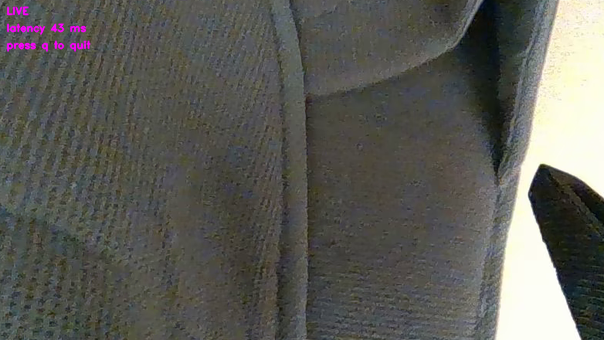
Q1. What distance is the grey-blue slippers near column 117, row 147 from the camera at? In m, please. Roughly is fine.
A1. Maybe 0.10 meters.

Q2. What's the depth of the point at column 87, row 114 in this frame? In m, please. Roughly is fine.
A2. That's 0.10 meters.

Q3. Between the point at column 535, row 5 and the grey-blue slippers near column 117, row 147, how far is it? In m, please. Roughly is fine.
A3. Estimated: 0.14 meters.

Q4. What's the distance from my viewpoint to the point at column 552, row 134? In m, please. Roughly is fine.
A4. 0.19 meters or so.

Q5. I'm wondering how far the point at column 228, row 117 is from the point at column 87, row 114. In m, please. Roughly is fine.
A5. Straight line: 0.04 meters.

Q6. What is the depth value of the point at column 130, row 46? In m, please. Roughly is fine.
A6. Approximately 0.11 meters.

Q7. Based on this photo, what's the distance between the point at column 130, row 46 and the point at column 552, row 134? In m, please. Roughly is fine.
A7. About 0.15 meters apart.

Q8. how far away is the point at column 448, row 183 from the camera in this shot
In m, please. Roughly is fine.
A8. Around 0.15 meters.

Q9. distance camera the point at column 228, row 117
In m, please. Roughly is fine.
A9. Looks like 0.13 meters.

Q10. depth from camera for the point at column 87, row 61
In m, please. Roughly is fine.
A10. The depth is 0.11 meters.

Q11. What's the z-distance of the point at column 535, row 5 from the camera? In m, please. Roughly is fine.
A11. 0.16 meters, roughly.

